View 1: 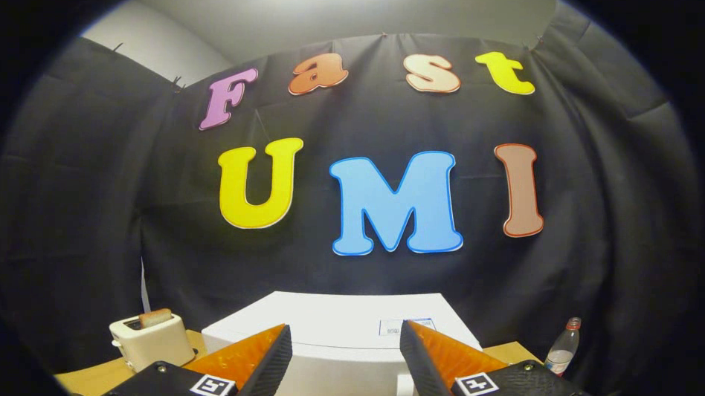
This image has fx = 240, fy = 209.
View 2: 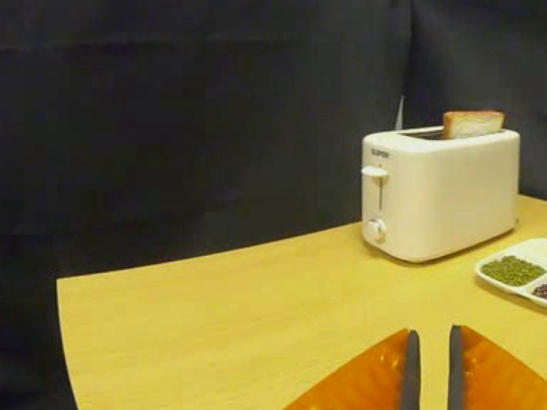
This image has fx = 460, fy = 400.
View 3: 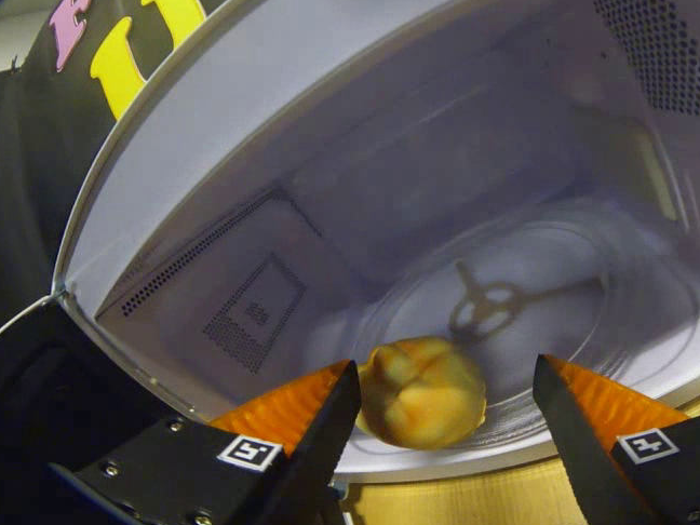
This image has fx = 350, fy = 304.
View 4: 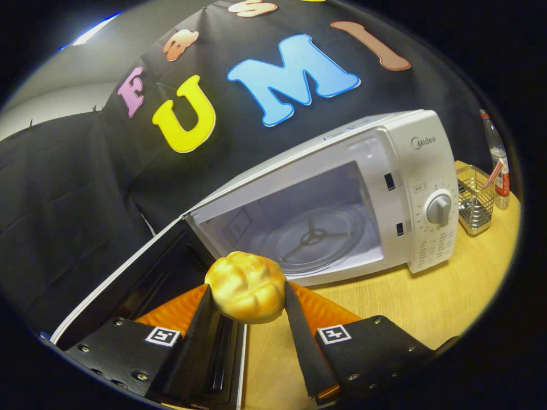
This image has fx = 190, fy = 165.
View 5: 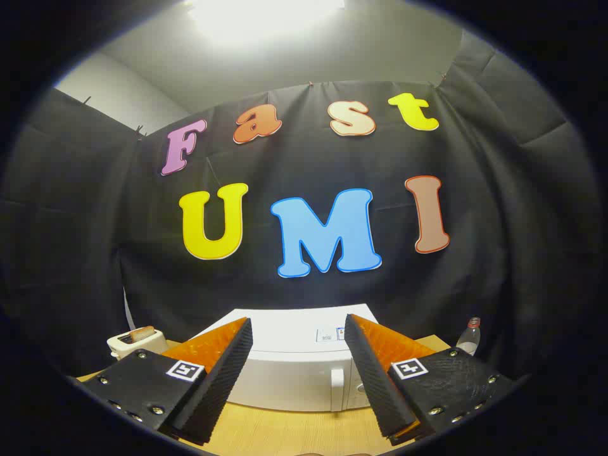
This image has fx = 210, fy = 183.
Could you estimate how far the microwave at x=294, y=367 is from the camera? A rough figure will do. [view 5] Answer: Roughly 27 centimeters from the viewpoint.
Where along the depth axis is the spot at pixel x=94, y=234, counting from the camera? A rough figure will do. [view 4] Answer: I'd estimate 55 centimeters.
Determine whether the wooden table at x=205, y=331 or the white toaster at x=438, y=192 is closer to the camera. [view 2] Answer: The wooden table, it seems.
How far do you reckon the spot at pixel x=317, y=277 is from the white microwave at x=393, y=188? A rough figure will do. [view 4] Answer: Estimated: 19 centimeters.
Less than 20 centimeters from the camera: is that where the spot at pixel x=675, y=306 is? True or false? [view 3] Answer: True.
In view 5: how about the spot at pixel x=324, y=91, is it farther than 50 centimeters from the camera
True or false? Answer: True.
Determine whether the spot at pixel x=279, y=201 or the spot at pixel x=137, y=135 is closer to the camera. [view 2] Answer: The spot at pixel x=137, y=135.
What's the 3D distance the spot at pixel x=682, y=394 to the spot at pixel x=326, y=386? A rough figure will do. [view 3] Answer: About 14 centimeters.
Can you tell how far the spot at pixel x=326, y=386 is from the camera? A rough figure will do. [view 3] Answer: Close to 12 centimeters.
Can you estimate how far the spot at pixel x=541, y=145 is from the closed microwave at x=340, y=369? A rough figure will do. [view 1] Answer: They're about 81 centimeters apart.
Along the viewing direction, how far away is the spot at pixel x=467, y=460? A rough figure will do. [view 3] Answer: 13 centimeters, roughly.
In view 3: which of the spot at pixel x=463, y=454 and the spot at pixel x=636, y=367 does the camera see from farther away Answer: The spot at pixel x=463, y=454 is deeper.
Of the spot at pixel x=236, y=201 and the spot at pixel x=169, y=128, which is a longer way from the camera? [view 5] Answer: The spot at pixel x=169, y=128.
